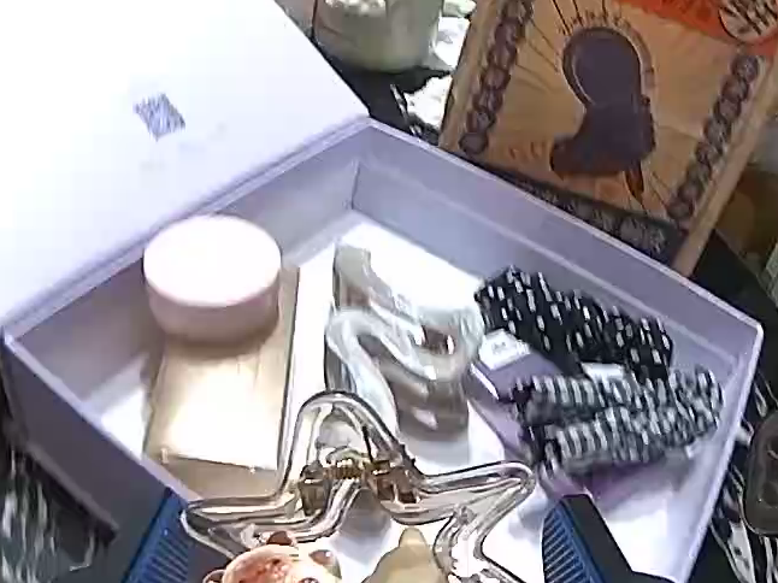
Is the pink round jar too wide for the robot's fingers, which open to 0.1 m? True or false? false
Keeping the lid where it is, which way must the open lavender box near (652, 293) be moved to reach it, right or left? left
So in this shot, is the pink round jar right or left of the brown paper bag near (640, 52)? left
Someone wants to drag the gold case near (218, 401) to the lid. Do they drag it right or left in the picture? left
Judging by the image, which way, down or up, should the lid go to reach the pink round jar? down
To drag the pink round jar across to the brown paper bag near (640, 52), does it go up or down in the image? up
